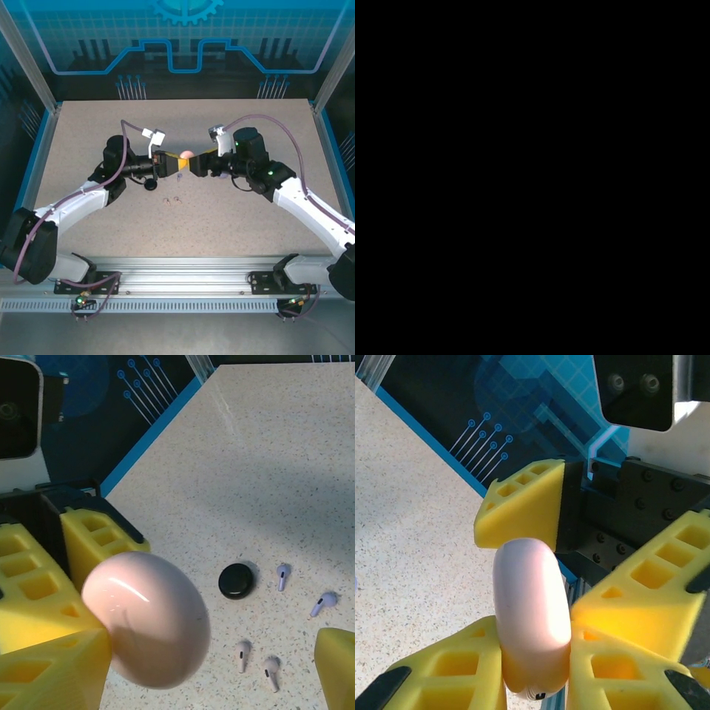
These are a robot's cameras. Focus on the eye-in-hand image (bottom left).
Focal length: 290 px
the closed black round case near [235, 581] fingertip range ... 0.284 metres.
